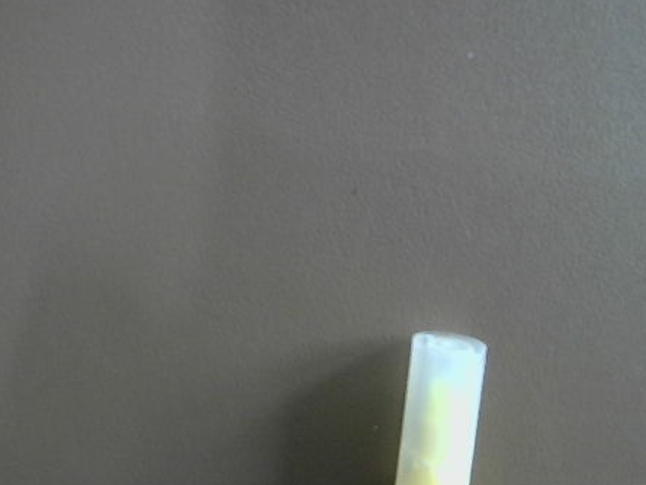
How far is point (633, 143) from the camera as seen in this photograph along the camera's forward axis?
15.0cm

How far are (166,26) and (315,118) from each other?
0.037 meters

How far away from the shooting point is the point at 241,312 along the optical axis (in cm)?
14.8

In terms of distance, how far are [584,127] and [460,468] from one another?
7.8 cm

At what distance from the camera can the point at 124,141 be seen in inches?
5.54

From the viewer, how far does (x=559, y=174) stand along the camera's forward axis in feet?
0.490

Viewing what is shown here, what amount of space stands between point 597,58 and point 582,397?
0.075 m

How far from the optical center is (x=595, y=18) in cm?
14.5

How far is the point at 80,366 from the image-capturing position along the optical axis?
0.147 meters

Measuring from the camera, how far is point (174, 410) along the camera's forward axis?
150 millimetres

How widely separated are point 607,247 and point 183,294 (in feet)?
0.308

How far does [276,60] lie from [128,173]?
40 mm

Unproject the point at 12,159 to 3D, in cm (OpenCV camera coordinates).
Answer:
(-6.6, -1.8, 13.9)

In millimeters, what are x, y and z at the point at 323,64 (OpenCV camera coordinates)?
(0, -38, 142)

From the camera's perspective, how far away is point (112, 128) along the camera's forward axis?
140mm

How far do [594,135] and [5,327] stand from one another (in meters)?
0.135

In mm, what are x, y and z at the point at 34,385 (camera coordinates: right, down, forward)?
(-64, 32, 147)

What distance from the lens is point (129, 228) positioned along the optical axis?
14.3cm
